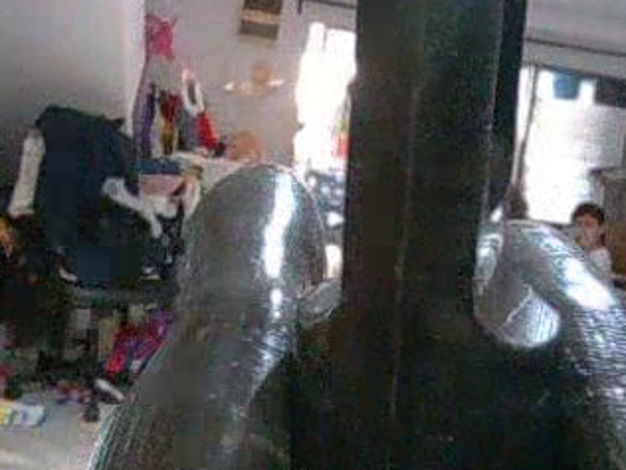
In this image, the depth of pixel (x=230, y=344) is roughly 6.5 cm.
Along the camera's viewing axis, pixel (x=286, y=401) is 6.2 cm out.
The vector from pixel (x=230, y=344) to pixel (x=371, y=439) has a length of 1.3 cm.
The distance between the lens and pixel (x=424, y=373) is 6.0 cm.
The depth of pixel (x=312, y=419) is 6.3 cm.
